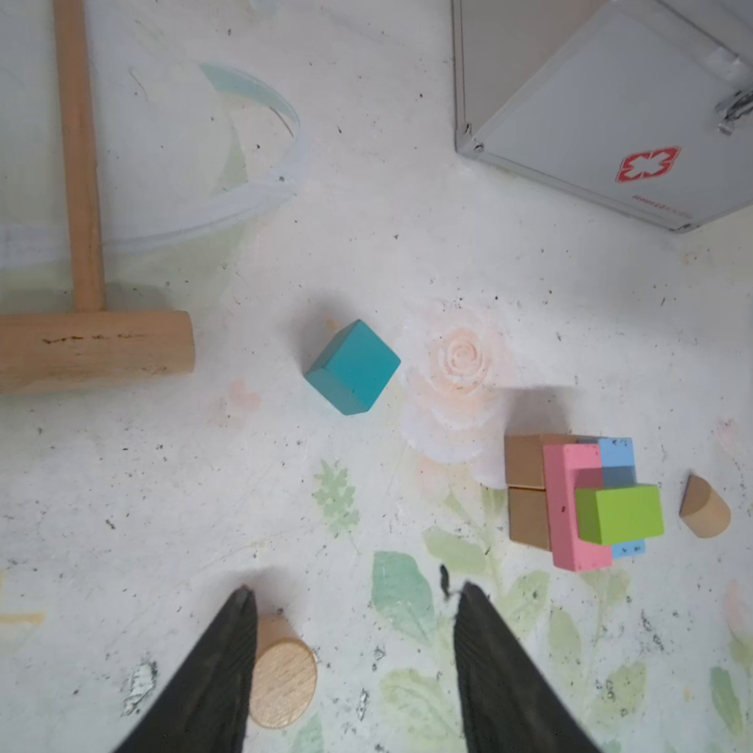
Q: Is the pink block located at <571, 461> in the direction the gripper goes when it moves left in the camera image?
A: No
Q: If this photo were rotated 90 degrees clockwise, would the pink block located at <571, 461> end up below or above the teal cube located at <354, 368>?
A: Below
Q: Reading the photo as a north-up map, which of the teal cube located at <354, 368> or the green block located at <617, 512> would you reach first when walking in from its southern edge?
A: The green block
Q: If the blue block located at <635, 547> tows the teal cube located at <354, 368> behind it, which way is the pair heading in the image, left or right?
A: Right
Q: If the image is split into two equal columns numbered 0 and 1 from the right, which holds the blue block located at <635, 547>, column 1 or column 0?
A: Column 0
